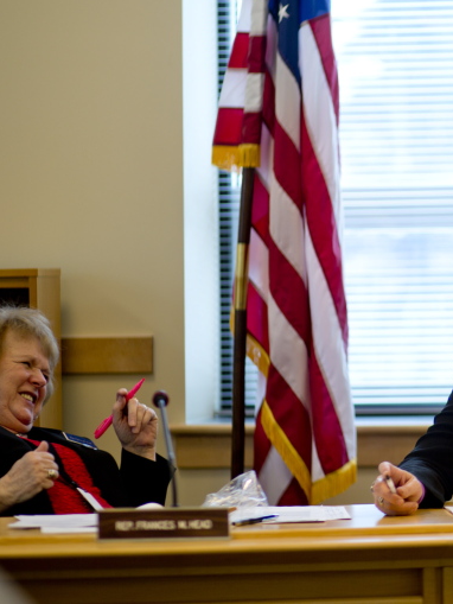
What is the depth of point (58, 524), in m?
6.249
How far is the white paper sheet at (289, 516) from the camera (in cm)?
631.3
